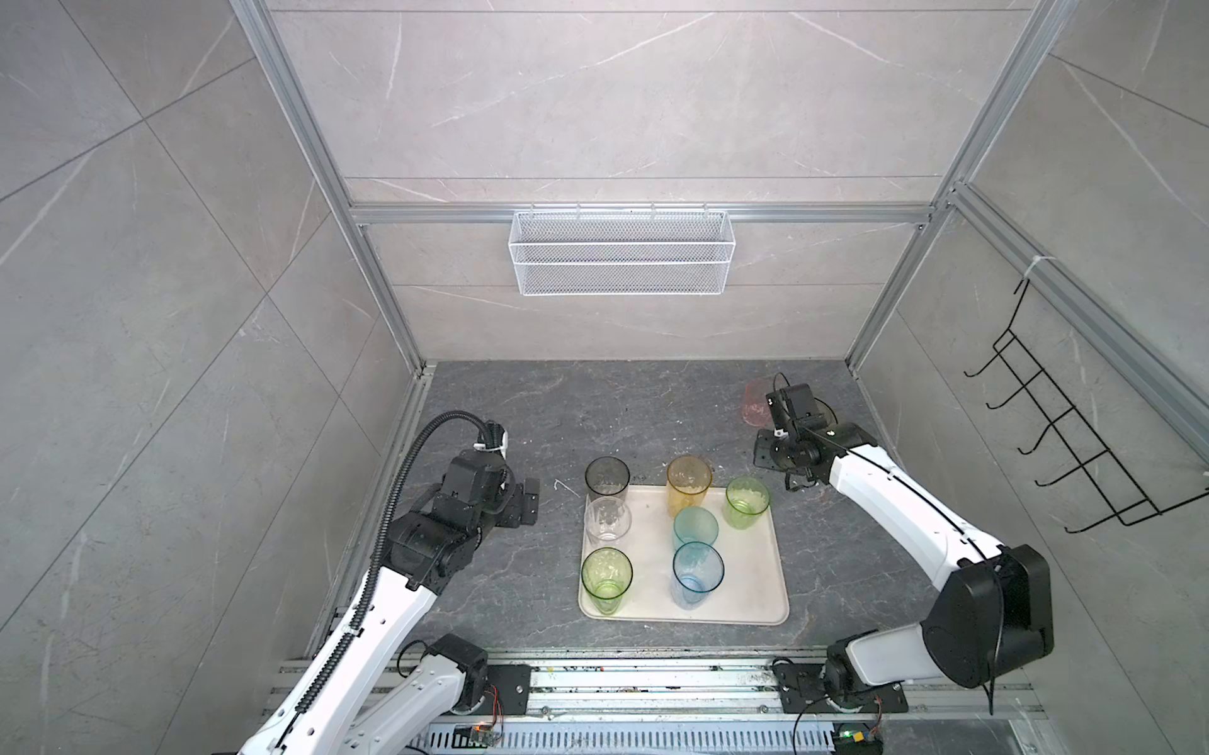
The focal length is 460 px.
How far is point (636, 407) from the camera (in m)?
1.140
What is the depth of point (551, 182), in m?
0.901
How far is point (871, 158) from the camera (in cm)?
88.1
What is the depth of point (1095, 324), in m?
0.626
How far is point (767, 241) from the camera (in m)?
1.002
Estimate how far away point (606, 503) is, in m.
0.833
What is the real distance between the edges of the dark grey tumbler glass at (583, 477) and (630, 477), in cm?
8.8
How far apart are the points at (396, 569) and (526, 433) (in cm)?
63.3
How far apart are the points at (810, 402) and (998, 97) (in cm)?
64.6
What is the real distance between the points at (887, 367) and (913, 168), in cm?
43.8
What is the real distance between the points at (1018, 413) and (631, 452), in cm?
71.2
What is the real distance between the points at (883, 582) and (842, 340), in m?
0.635
